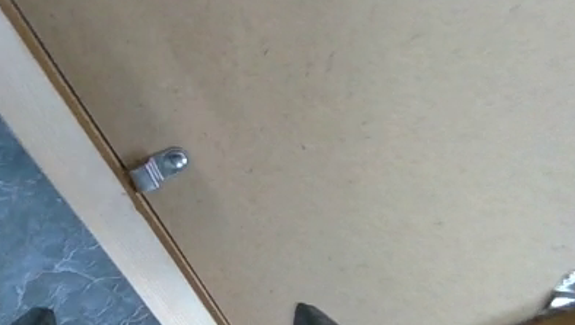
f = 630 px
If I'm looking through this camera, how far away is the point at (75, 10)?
138 millimeters.

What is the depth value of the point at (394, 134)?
The point at (394, 134) sits about 175 millimeters away.

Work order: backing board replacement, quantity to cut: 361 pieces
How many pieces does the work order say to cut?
361 pieces

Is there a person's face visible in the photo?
No, there is no face in view.

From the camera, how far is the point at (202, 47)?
Depth: 149 millimeters.

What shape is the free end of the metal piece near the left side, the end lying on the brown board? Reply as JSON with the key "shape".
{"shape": "rounded"}

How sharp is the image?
Slightly soft and blurry

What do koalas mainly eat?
Koalas mainly eat eucalyptus leaves.

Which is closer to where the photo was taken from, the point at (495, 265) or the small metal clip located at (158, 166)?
The small metal clip located at (158, 166) is nearer the lens.

